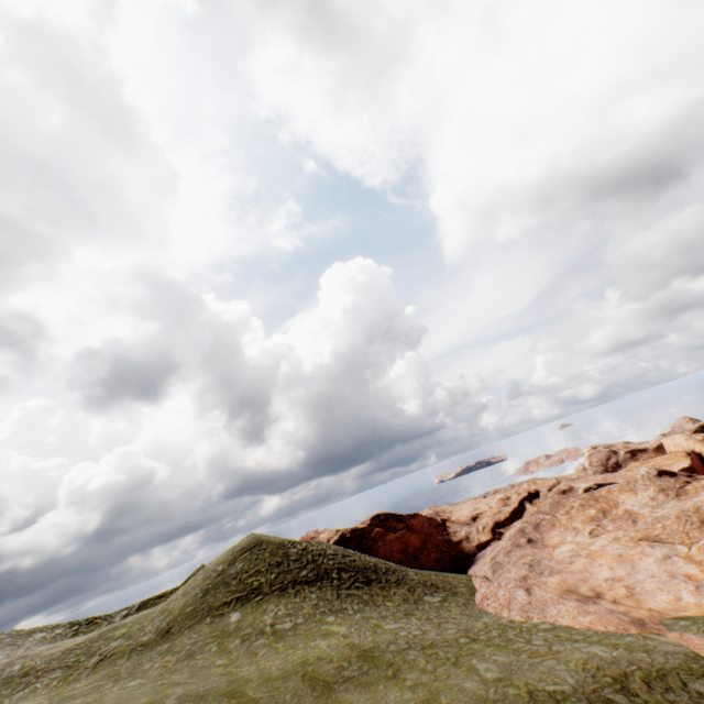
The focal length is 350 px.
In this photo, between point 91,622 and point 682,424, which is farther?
point 682,424

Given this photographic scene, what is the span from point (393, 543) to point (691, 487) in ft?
112

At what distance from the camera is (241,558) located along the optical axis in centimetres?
3266

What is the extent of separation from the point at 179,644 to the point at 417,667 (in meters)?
16.8

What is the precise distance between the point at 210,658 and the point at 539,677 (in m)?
17.9

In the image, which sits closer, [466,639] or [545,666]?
[545,666]

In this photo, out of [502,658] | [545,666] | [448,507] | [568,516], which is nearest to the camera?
[545,666]

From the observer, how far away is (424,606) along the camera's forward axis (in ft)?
87.8

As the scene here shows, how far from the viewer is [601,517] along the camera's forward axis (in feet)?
128

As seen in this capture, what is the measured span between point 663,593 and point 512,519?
121ft

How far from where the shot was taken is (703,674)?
43.2 ft

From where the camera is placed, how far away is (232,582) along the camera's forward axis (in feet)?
97.5

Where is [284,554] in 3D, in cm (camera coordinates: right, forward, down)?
(-632, 3288, 1895)

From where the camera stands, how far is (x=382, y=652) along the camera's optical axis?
1775cm

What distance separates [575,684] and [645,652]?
4.60 metres

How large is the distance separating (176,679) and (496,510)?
176 ft

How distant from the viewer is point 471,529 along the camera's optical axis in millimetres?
55344

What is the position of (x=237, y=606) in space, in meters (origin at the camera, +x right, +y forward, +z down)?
(-8.80, 26.94, 19.49)

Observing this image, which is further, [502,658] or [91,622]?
[91,622]

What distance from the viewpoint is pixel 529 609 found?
22.6 meters

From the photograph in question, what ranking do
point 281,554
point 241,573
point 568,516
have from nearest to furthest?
1. point 241,573
2. point 281,554
3. point 568,516

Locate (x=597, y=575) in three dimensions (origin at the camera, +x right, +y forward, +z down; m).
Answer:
(17.58, 25.17, 16.01)

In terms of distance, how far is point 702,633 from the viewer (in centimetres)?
1653
